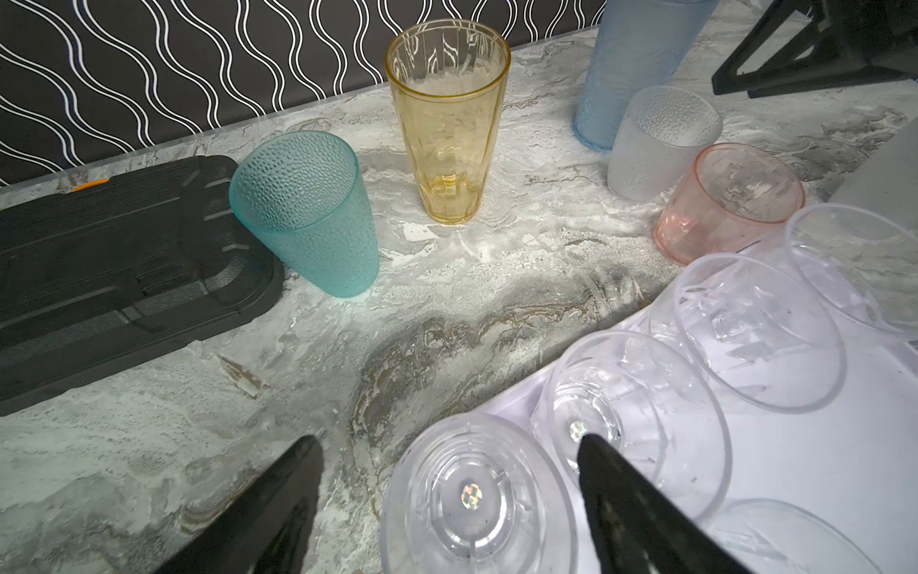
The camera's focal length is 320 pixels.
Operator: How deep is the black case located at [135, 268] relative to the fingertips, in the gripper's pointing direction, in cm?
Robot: 14.2cm
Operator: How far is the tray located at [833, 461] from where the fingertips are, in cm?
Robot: 29.7cm
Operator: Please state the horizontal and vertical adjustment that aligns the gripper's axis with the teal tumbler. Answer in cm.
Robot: left 11.5cm, then up 2.9cm
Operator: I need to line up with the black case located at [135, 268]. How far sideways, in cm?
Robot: left 22.5cm
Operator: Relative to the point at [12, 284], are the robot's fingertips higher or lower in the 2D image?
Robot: lower
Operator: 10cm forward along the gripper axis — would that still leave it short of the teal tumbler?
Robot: yes
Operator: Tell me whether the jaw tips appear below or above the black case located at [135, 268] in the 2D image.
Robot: below
